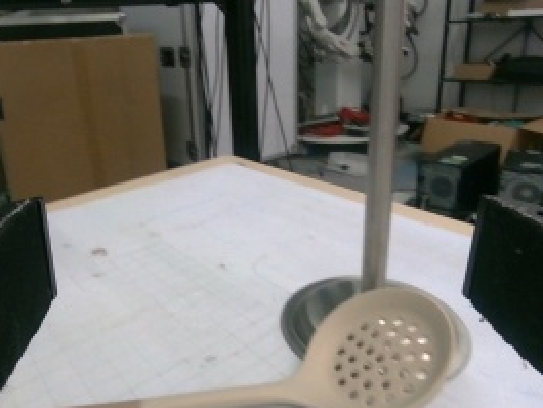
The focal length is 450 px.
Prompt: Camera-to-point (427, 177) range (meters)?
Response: approximately 1.78 metres

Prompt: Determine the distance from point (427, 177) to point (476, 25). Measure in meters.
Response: approximately 2.05 metres

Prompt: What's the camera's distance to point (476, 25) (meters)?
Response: approximately 3.27 metres

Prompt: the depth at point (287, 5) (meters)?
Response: approximately 2.52 metres

